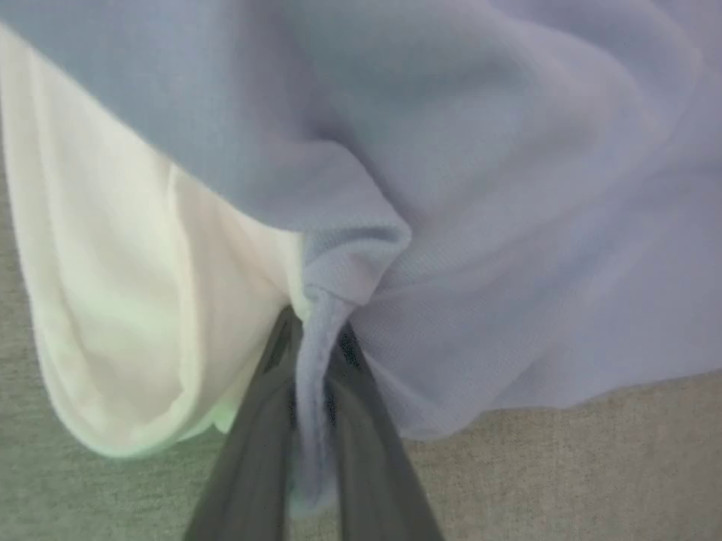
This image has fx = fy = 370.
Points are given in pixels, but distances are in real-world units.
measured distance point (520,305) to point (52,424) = 0.130m
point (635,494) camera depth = 0.141m
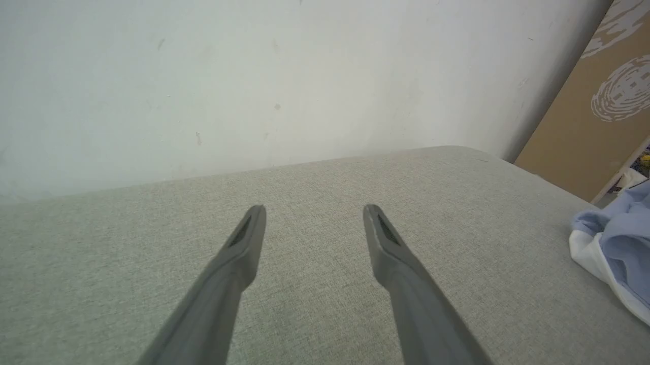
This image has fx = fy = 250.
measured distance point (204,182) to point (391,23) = 0.403m
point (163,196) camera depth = 0.260m
